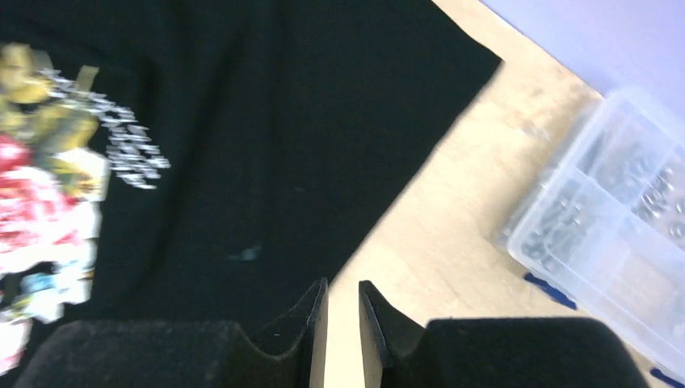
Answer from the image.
The photo places the spot at (165,112) at a depth of 0.229 m.
The camera is separated from the spot at (304,25) by 0.240 m.
Relative to the camera, the spot at (619,286) sits at a depth of 0.250 m.
The spot at (165,112) lies at a distance from the spot at (304,25) of about 0.111 m.
Relative to the camera, the spot at (567,204) sits at a depth of 0.237 m.
